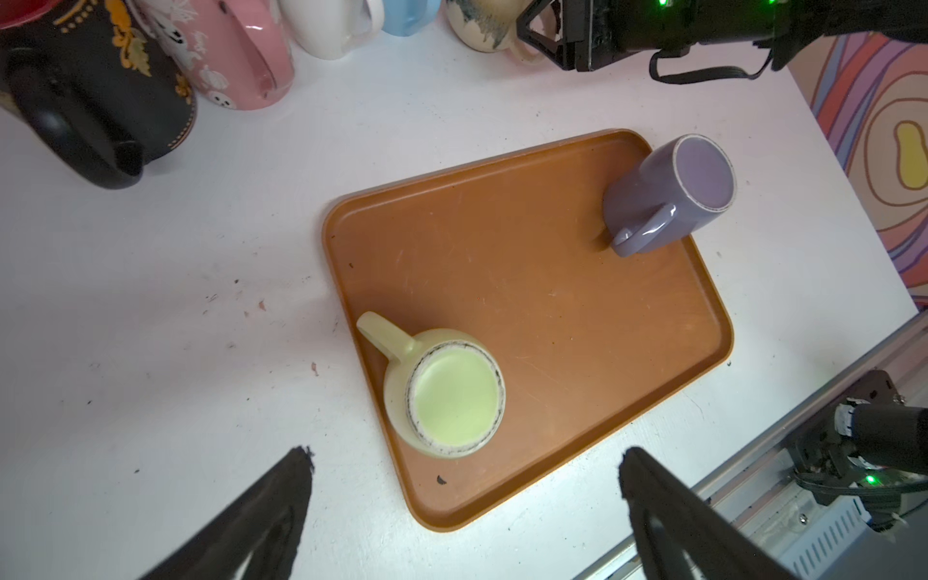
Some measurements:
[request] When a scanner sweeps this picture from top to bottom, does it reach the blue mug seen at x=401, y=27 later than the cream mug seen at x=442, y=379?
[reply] No.
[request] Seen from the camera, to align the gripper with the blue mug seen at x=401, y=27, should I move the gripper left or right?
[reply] Left.
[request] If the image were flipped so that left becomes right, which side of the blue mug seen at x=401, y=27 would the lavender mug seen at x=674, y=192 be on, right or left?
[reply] Left.
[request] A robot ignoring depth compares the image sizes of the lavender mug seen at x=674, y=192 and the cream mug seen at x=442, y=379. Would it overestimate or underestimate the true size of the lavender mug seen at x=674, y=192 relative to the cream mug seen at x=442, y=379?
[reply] Underestimate.
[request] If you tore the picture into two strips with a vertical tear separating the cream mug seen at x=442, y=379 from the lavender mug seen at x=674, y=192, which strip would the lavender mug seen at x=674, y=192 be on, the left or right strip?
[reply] Right.
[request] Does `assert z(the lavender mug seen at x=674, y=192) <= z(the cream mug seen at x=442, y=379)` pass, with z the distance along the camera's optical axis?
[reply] No.
